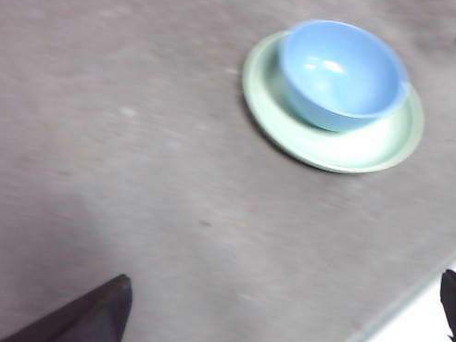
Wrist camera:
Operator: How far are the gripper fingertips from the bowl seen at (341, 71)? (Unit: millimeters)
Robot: 400mm
